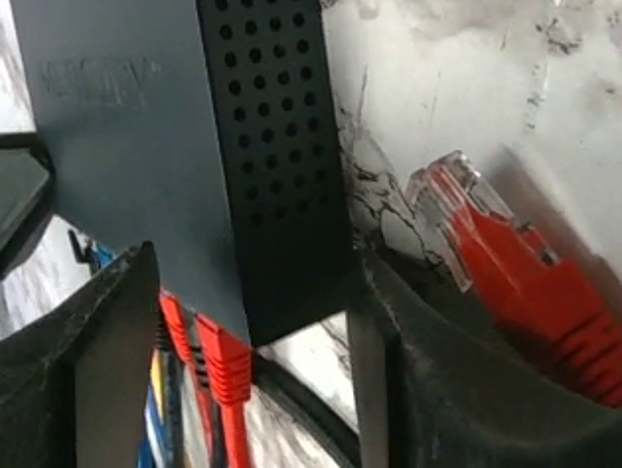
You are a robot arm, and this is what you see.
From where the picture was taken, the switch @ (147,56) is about 0.158 meters away.
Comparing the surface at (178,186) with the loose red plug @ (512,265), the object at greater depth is the surface at (178,186).
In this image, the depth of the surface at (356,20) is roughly 0.132 meters.
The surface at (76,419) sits 0.084 meters from the camera.
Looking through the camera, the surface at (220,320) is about 0.162 meters away.
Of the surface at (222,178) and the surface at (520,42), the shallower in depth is the surface at (520,42).
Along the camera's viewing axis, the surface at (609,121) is 0.095 meters out.
